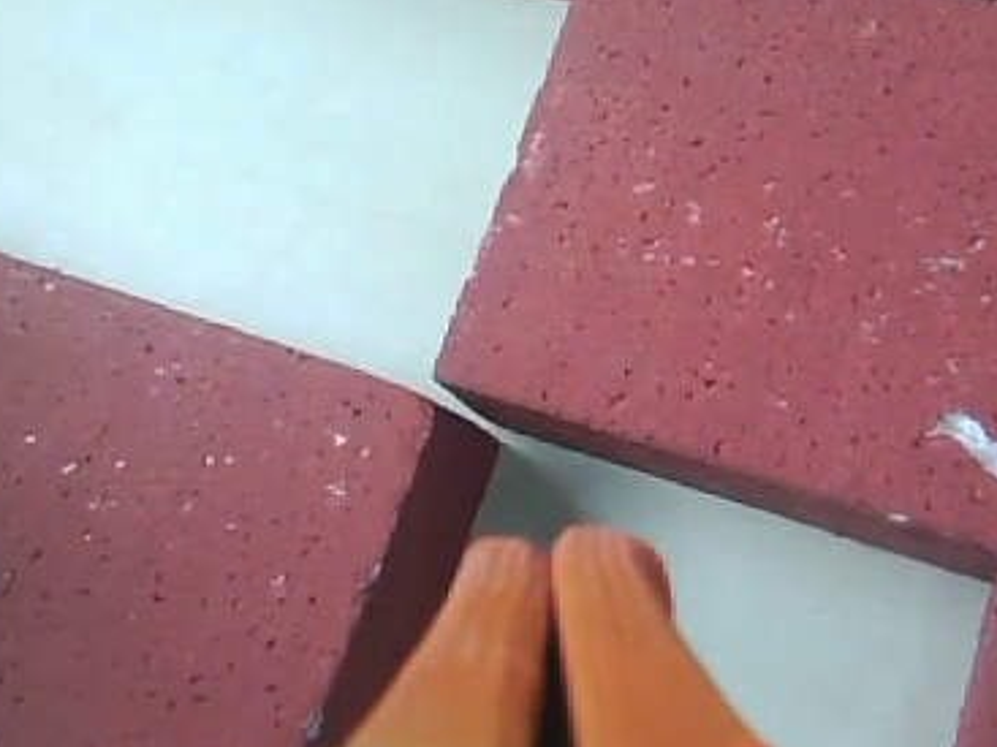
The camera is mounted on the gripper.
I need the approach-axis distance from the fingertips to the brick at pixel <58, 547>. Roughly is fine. Close to 17 cm.
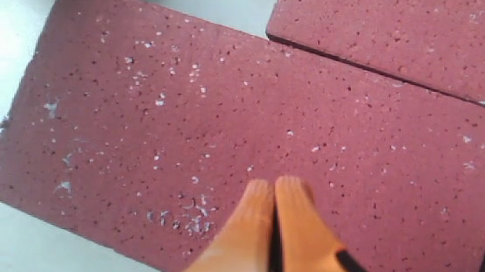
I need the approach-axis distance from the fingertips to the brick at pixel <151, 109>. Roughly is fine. Close to 10 cm.
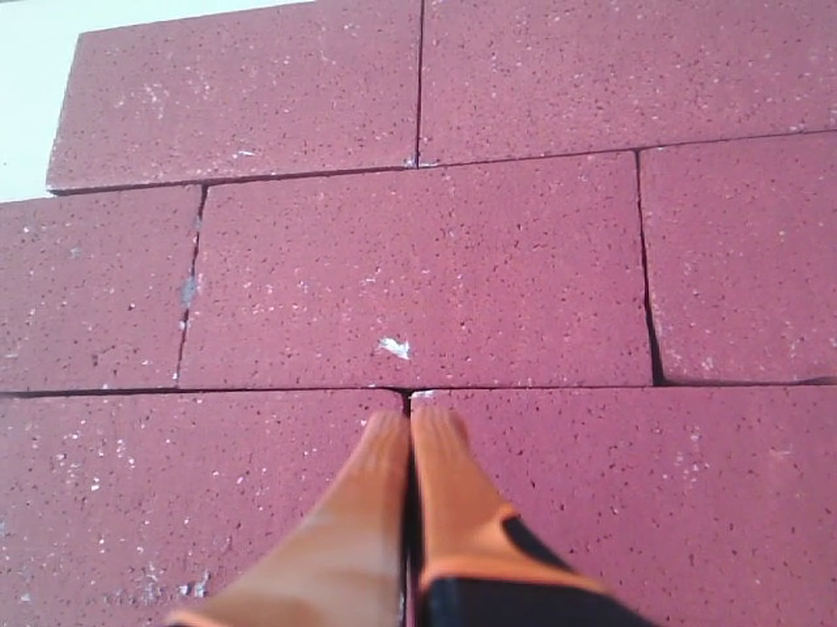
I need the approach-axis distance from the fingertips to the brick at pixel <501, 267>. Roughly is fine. Close to 20 cm.
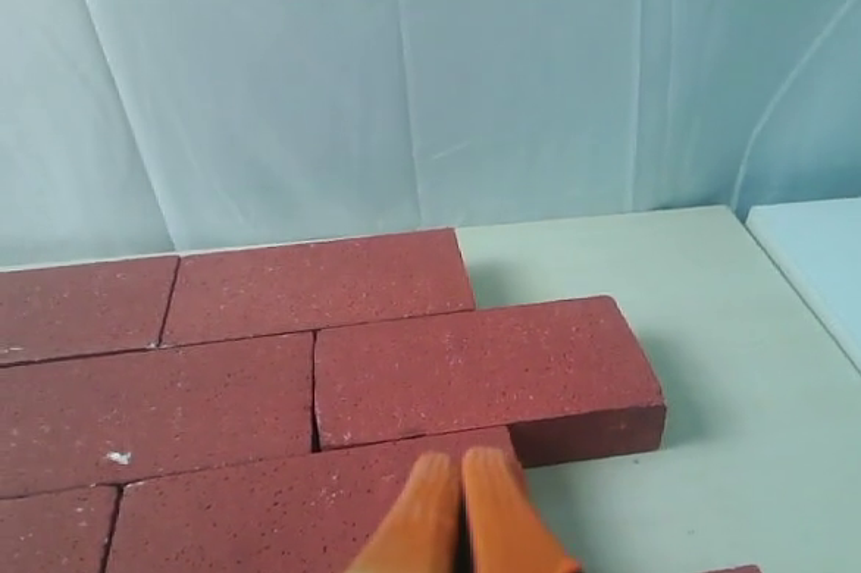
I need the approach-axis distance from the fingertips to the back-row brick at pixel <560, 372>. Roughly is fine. Close to 36 cm.
